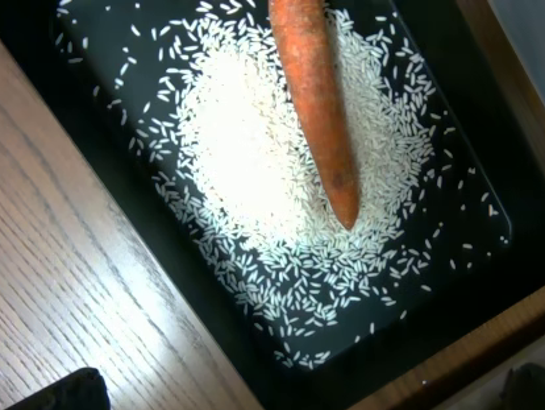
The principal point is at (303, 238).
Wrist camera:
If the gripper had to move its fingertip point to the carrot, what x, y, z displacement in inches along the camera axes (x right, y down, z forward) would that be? (0.2, -4.5, 4.6)
